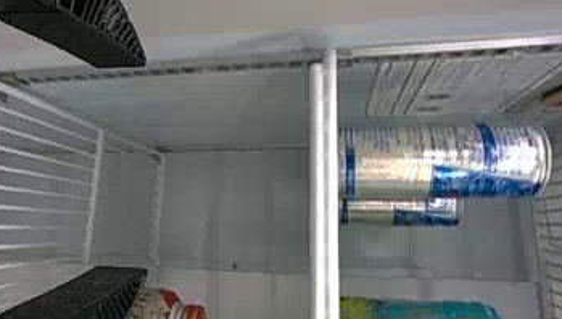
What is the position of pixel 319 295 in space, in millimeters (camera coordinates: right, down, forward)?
(21, 73, 186)

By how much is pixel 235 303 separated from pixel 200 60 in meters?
0.390

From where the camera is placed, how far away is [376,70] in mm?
275

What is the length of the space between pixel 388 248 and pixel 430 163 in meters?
0.328

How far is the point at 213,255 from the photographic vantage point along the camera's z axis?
557 mm

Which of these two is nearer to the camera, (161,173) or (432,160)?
(432,160)

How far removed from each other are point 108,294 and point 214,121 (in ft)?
0.973

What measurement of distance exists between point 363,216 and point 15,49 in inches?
13.43

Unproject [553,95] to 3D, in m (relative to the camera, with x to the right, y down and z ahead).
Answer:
(0.241, -0.056, 0.313)

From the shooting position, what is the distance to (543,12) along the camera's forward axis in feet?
0.677

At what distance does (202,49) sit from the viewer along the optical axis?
0.817ft

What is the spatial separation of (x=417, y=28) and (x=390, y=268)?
0.386 meters

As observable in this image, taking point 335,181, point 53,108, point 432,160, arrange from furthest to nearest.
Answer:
1. point 53,108
2. point 432,160
3. point 335,181

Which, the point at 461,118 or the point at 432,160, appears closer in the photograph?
the point at 432,160

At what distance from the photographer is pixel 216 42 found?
23.9 cm

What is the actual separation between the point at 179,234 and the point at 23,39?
385 millimetres

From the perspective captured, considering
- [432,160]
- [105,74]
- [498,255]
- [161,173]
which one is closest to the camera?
[432,160]

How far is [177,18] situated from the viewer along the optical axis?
224mm

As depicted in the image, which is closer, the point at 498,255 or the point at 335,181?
the point at 335,181

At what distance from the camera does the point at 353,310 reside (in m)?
0.358

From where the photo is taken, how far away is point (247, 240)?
552 mm

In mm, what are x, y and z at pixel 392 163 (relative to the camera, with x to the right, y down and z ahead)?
(72, 3, 228)

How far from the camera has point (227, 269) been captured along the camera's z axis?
0.545 metres
